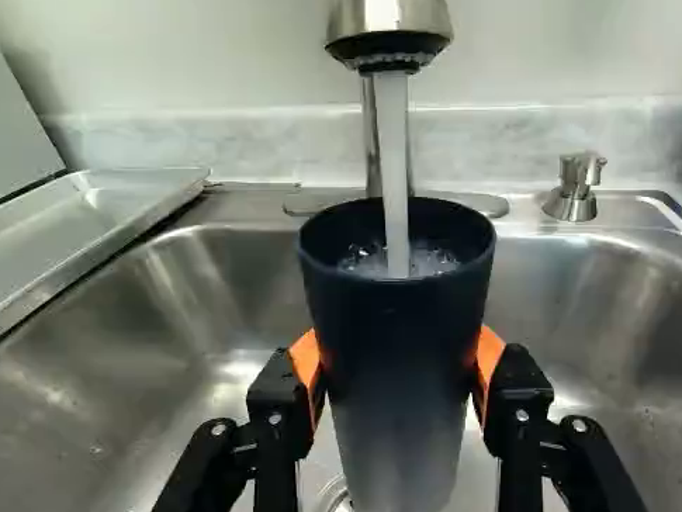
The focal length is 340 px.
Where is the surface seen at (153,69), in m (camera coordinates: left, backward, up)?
(0.241, -0.495, 0.244)

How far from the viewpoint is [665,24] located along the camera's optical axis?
11.93 inches

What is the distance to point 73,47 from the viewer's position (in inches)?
20.09

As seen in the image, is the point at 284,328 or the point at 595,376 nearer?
the point at 595,376

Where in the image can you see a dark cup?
(397, 407)

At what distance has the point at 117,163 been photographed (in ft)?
1.843

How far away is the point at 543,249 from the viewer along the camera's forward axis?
0.306m

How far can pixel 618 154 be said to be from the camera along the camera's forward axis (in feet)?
1.159

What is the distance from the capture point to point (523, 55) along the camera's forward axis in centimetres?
35.9

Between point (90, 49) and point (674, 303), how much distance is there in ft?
2.388

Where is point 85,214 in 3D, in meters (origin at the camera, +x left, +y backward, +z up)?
(0.320, -0.483, 0.051)

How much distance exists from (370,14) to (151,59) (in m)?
0.477

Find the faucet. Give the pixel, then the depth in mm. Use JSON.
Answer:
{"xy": [385, 4], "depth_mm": 121}

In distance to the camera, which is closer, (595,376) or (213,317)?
(595,376)

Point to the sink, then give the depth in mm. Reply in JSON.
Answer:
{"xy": [636, 342], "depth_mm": 267}

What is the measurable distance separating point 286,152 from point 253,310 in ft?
0.697

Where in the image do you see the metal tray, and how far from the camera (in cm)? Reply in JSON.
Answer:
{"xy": [73, 238], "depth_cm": 42.8}

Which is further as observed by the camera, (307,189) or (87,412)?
(307,189)

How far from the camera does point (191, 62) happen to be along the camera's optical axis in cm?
47.6

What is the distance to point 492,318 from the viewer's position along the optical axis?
354mm

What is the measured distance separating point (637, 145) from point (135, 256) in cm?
56.7

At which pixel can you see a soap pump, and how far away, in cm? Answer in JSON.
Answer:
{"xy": [574, 190], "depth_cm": 30.8}
